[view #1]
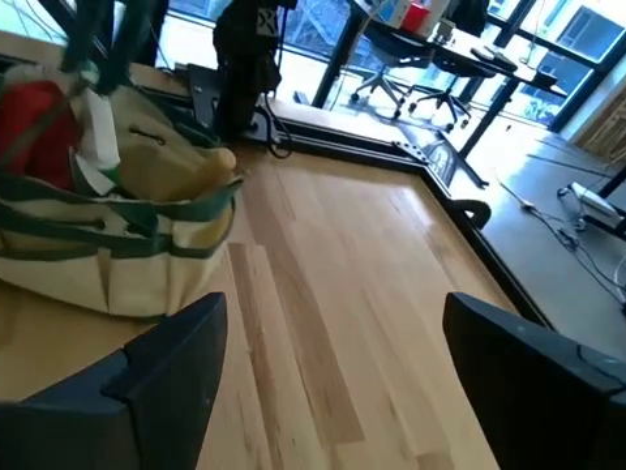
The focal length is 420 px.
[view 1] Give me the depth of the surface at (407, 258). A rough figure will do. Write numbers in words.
twenty-three inches
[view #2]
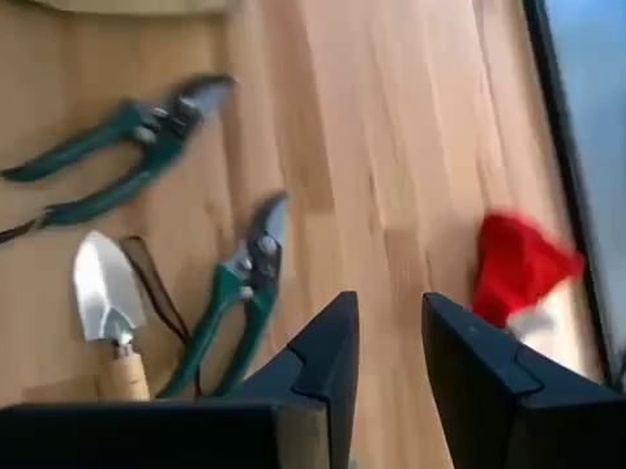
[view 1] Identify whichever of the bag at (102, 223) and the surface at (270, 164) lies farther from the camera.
the surface at (270, 164)
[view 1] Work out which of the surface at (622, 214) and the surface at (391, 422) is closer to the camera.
the surface at (391, 422)
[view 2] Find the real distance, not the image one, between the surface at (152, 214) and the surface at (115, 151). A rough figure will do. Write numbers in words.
two inches
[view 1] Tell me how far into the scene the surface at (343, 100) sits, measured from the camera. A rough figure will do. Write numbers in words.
one hundred thirty-seven inches
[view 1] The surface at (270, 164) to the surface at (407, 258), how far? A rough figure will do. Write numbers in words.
nine inches
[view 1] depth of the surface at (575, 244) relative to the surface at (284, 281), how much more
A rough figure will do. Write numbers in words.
one hundred five inches
